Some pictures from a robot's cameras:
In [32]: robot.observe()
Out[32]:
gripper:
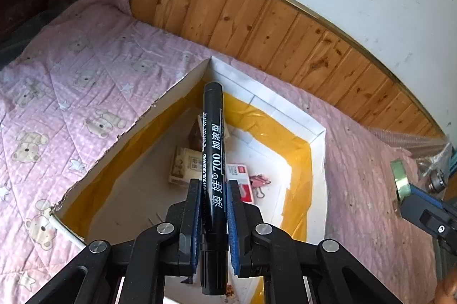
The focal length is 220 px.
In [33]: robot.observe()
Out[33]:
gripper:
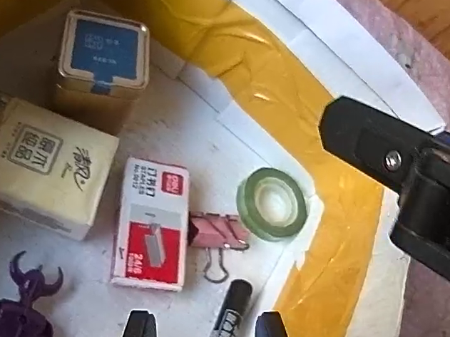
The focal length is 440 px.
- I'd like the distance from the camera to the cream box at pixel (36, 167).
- 19.9 cm
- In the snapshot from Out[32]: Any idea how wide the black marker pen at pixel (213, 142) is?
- 1.3 cm
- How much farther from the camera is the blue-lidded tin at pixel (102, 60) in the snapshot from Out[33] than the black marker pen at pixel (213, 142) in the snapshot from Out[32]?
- 7.6 cm
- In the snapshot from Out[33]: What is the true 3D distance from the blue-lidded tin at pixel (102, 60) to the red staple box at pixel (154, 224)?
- 8.8 cm
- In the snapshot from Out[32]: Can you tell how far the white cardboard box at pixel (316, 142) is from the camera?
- 32.8 cm
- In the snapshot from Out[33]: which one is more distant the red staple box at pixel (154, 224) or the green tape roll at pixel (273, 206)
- the green tape roll
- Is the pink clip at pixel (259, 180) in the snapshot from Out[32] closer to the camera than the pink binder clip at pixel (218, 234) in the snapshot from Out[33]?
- no
